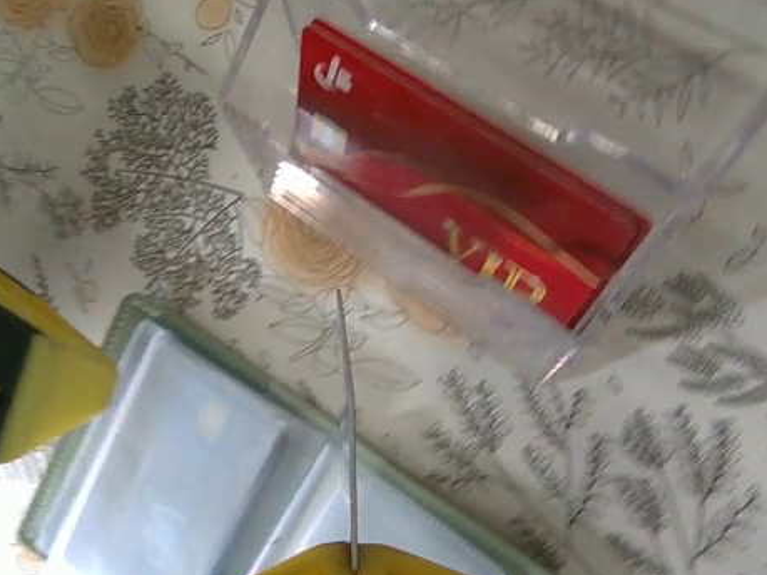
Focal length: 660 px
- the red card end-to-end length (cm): 9
